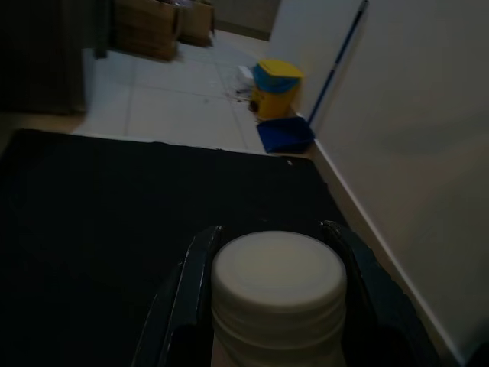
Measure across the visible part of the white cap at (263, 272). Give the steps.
True size ≈ 3.3 cm
Opposite edges: (212, 272), (344, 272)
Size in pixels = 344 − 212 = 132 px
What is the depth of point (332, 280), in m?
0.07
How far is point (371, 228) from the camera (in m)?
1.10
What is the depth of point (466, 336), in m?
0.82
